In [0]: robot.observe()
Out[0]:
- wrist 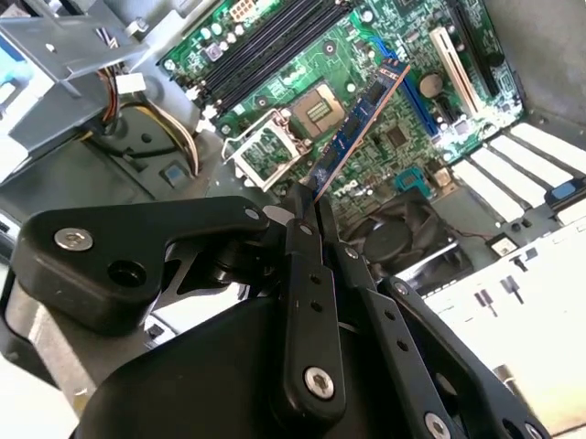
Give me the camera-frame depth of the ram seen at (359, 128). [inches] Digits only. 5.8
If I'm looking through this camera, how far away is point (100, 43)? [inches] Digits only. 9.7
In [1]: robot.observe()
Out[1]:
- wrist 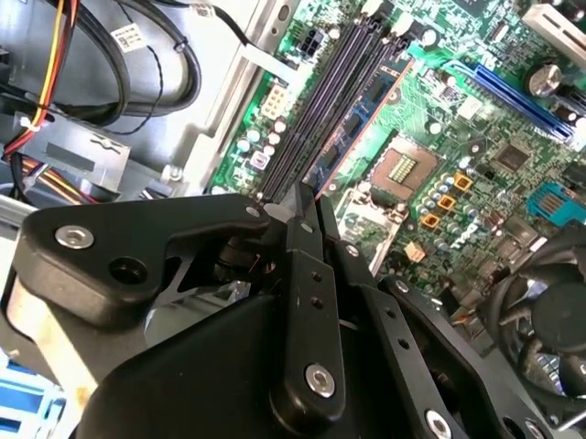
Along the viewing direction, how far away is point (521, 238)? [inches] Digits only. 11.3
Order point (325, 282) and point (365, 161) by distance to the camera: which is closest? point (325, 282)
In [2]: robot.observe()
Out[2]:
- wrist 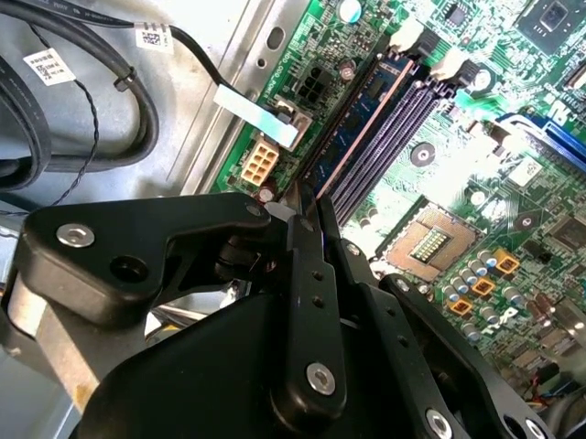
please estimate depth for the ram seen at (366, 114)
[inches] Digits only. 5.6
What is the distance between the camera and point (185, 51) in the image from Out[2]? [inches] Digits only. 6.3
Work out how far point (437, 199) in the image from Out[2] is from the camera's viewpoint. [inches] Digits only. 7.3
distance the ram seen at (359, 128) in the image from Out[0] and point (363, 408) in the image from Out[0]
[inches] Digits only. 4.3
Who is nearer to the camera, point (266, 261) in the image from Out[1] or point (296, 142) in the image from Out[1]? point (266, 261) in the image from Out[1]
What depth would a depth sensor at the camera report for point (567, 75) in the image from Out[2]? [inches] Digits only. 6.2
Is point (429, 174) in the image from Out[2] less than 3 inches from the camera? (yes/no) no
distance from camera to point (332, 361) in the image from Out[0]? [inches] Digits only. 2.7
